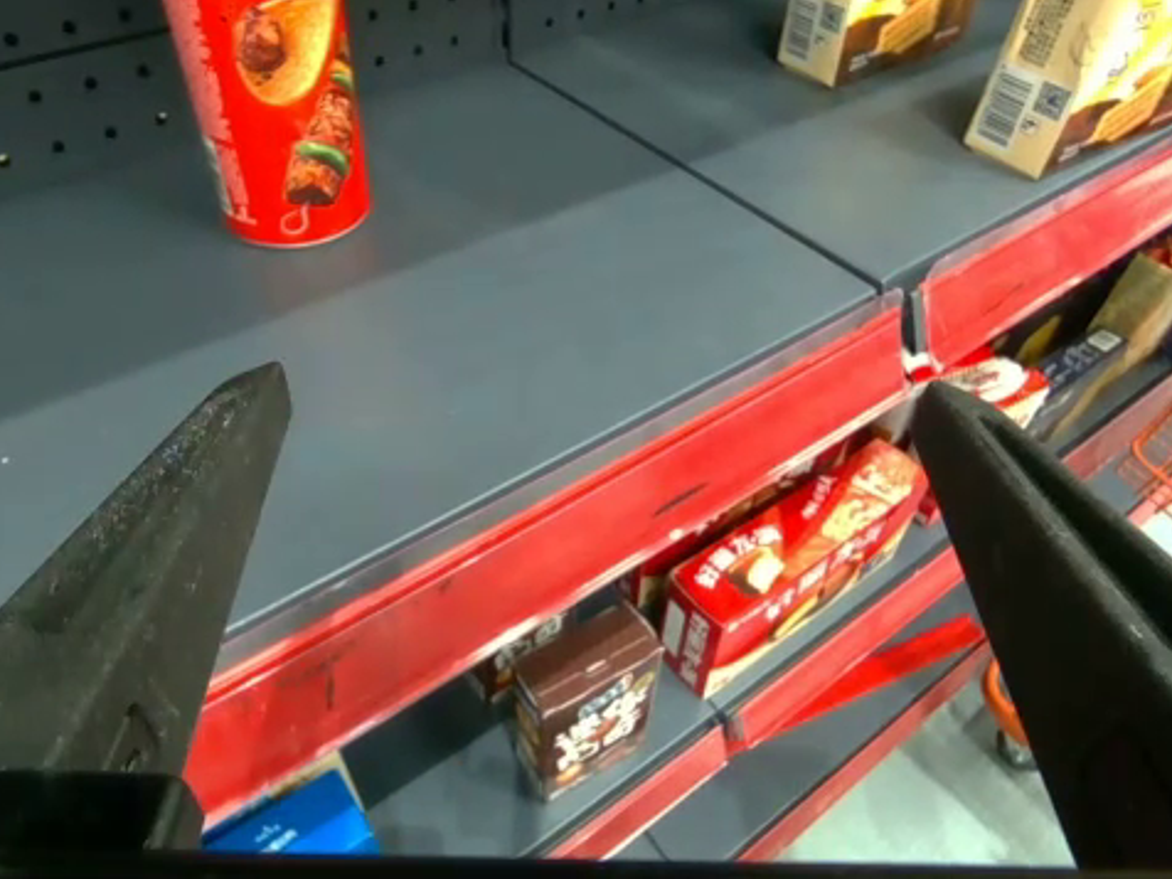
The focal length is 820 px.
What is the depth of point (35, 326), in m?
0.320
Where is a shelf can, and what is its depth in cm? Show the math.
Pixel: (274, 116)
Endpoints: (201, 124), (357, 104)
Apparent size = √((357 - 201)² + (124 - 104)²) = 157 px
True size ≈ 6.0 cm
Distance = focal length · true size / apparent size = 820 · 6.0 / 157 = 31.3 cm
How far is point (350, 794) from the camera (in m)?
0.461
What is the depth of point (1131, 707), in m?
0.078
